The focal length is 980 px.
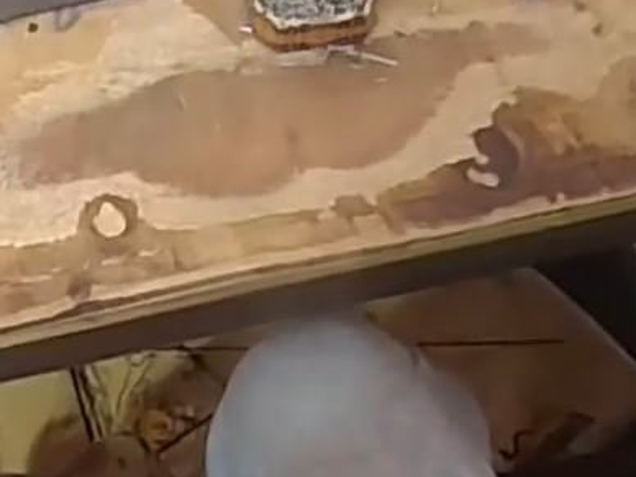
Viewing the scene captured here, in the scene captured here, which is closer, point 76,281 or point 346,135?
point 76,281

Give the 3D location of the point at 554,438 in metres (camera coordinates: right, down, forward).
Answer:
(0.254, 0.217, 1.117)

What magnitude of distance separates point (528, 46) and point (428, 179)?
0.296ft

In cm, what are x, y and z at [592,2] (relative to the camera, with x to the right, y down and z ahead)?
(13.1, -11.4, 49.1)

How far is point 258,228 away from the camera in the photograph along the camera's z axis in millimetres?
424

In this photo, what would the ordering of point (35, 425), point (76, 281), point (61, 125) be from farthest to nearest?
point (35, 425), point (61, 125), point (76, 281)

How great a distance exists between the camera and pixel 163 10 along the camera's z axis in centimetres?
48.5

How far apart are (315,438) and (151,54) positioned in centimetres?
19.7

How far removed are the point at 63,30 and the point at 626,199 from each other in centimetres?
27.5

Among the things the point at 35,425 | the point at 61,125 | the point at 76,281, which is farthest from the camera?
the point at 35,425

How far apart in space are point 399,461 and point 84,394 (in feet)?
2.41

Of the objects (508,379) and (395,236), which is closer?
(395,236)

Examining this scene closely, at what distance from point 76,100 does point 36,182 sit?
48 mm

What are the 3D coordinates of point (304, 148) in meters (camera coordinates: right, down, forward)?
(-0.007, -0.041, 0.448)

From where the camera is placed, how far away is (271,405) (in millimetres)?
460

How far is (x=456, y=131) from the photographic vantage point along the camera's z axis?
454 mm

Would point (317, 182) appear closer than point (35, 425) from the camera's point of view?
Yes

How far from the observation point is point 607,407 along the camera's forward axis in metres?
1.11

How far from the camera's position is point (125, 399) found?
44.00 inches

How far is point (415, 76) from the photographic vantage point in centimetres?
47.0

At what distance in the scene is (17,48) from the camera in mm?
471

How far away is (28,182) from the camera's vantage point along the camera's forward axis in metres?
0.43

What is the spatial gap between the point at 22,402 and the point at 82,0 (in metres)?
0.70
